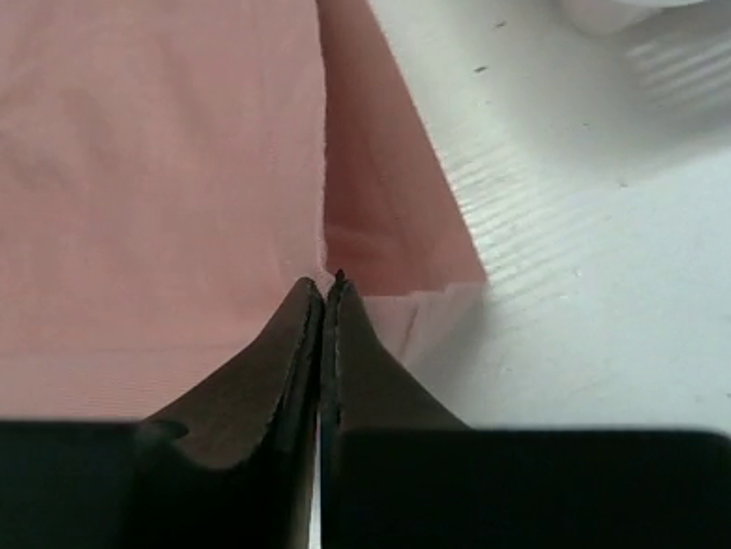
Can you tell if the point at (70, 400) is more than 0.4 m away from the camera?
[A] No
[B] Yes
[A] No
